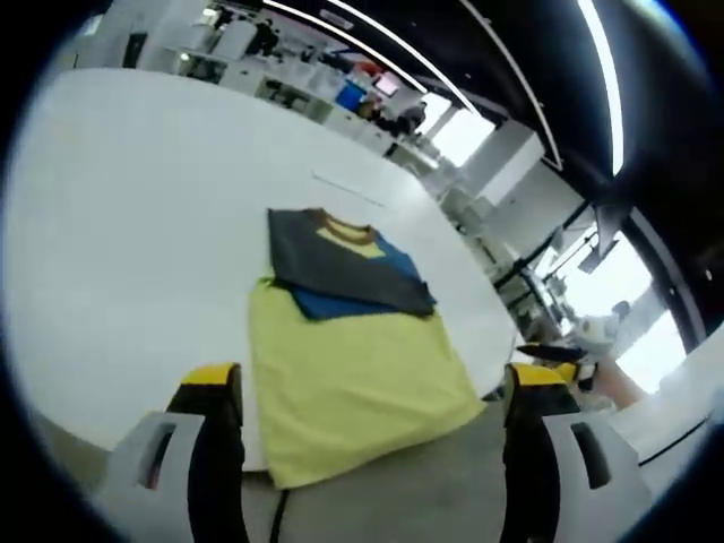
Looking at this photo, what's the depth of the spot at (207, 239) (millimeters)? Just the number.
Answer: 259
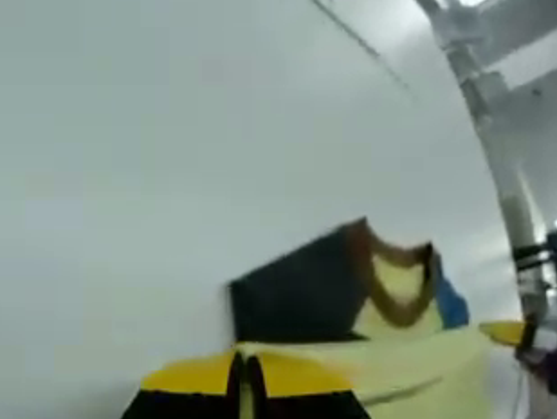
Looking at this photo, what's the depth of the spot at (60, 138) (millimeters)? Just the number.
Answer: 126
